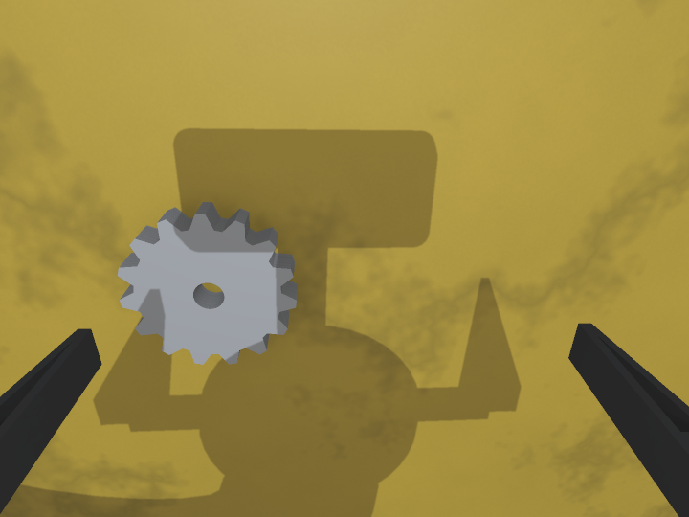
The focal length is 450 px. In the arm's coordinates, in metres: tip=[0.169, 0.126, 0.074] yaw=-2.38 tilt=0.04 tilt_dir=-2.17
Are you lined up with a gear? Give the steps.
Gear: at (209, 261)
Spot straight below the gripper: (329, 238)
Offset right in the image ≈ -0.035 m
Offset up in the image ≈ -0.002 m
Image right, in the arm's axes = (cos(yaw), sin(yaw)) = (cos(-2.38), sin(-2.38)) = (-0.724, -0.690)
Image up, in the arm's axes = (-sin(yaw), cos(yaw)) = (0.690, -0.724)
Move = offset right × image right + offset up × image up = -0.035 × (-0.724, -0.690) + (-0.002) × (0.690, -0.724) = (0.024, 0.026) m
Goal = tip + move = (0.169, 0.126) + (0.024, 0.026) = (0.193, 0.152) m
Length of the move = √(0.024² + 0.026²) = 0.035 m
Lined up (within 0.02 m)? 0.035 ≥ 0.02, so no
